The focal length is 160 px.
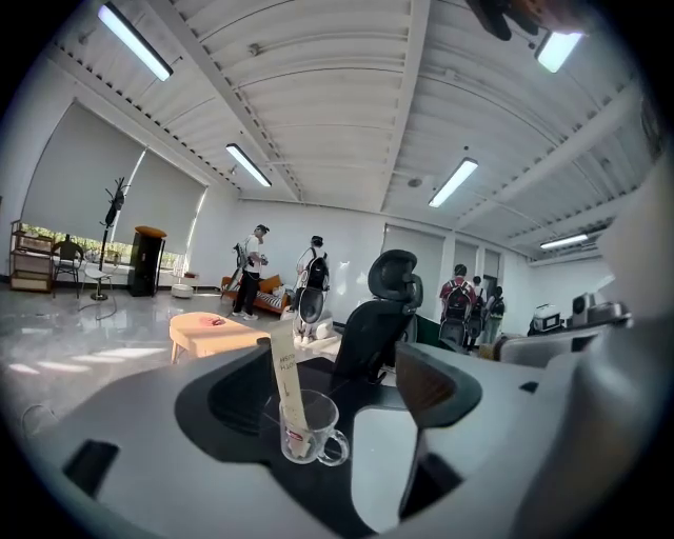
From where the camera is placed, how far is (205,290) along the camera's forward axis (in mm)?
3397

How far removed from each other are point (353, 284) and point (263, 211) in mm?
3017

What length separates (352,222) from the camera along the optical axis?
3.632 m

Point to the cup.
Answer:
(311, 430)

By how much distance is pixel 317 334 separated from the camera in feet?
8.359

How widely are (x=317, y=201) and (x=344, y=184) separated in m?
0.936

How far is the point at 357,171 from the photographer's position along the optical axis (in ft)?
8.015

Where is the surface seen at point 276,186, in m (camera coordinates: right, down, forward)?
(-1.437, -1.964, 3.413)

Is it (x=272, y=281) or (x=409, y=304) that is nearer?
(x=409, y=304)

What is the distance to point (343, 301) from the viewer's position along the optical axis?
3.522 m

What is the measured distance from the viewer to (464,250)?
11.000 ft

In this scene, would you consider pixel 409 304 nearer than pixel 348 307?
Yes

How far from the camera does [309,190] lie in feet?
11.119

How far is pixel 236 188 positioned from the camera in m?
3.737

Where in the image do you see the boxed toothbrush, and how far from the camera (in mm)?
(285,376), 180 mm

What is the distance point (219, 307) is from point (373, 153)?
3710 mm

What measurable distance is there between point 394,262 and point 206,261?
14.655 feet

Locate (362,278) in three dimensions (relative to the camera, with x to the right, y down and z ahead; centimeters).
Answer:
(58.6, 21.6, 351.5)

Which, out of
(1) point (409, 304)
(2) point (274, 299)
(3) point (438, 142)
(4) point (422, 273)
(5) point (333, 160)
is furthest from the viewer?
(4) point (422, 273)
